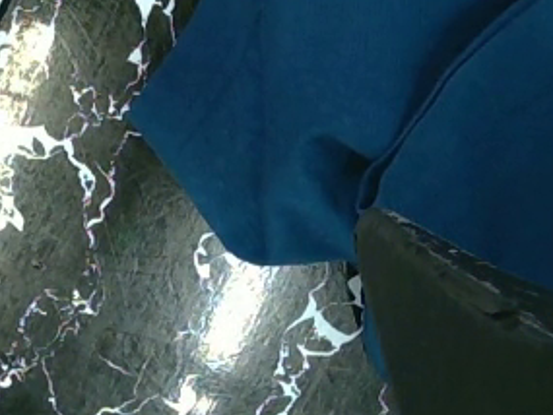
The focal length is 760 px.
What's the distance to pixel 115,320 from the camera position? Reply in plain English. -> The distance from the camera to pixel 115,320 is 12.0 in.
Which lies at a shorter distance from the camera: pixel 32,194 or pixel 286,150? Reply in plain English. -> Between pixel 32,194 and pixel 286,150, the one closer to the camera is pixel 286,150.
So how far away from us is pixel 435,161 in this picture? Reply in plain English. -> Measured from the camera, pixel 435,161 is 10.1 in away.
